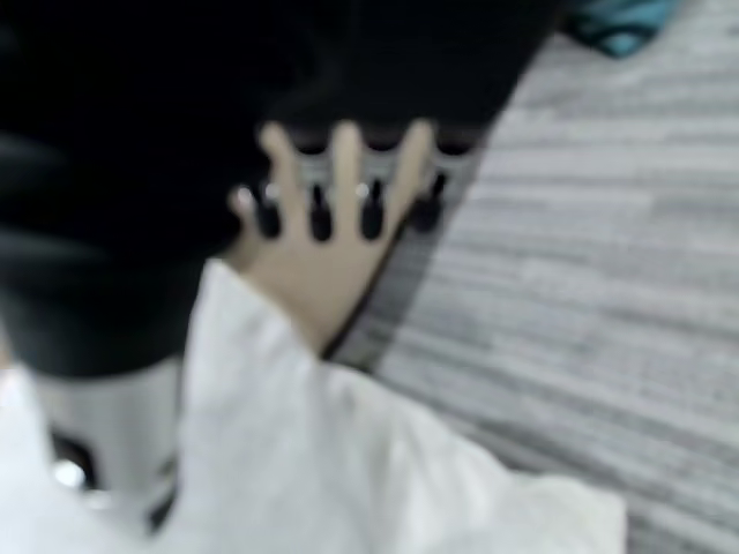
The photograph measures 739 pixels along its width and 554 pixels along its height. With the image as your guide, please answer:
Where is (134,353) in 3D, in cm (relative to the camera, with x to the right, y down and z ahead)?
(-4.0, 1.1, 6.8)

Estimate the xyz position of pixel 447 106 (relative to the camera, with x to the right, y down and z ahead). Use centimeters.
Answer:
(1.9, -3.7, 7.2)

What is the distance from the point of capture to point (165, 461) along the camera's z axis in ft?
0.29

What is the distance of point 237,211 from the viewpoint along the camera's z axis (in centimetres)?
6.4

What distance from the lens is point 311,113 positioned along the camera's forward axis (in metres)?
0.07

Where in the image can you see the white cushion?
(348, 463)

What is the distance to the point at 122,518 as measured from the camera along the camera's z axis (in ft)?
0.29

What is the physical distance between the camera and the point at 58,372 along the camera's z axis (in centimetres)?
6.6

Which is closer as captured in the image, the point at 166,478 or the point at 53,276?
the point at 53,276

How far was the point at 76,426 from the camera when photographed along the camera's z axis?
73mm

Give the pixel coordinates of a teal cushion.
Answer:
[618, 28]

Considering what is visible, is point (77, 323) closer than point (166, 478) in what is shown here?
Yes

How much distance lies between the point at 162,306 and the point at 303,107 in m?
0.04

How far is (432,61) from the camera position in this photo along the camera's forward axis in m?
0.06

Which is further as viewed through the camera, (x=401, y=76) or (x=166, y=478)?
(x=166, y=478)

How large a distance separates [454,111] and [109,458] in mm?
102

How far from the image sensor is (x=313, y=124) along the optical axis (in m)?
0.07

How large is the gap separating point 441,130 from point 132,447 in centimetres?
9.7

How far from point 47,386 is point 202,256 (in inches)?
1.53
